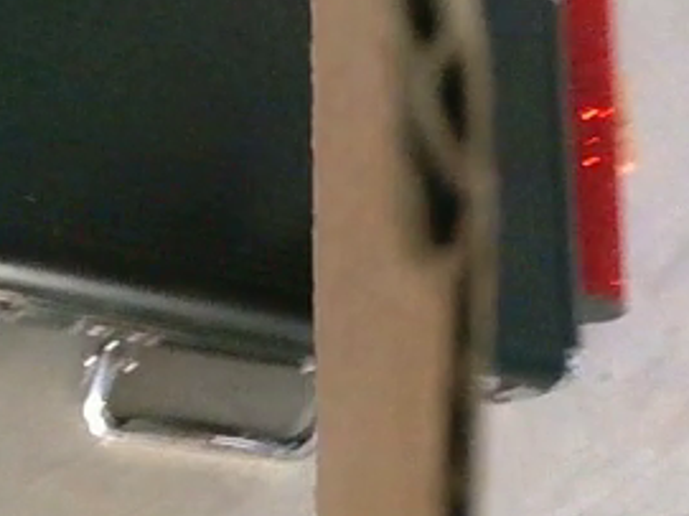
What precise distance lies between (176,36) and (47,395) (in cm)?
14.4

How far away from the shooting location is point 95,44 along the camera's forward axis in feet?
1.175

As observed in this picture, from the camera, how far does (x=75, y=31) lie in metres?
0.356

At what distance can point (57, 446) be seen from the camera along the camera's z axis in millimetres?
375

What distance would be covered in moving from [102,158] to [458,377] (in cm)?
31.0

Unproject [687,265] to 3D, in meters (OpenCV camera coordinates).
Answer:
(0.197, 0.004, 0.575)

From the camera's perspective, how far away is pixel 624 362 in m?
0.528

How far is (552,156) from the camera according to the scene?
0.466 meters

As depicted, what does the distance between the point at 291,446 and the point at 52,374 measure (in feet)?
0.330

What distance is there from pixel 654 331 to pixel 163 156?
30.9cm

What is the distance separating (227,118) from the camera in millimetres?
377

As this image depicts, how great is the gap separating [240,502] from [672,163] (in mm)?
343

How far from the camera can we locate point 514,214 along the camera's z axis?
44.1 centimetres

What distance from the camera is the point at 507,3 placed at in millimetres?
477

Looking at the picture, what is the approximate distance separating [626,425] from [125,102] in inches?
12.16

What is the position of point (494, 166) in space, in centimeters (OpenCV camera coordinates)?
(6.6, -4.1, 44.4)

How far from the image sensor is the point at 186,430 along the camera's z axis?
0.393 metres

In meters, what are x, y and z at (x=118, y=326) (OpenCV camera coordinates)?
(-0.081, 0.025, 0.358)
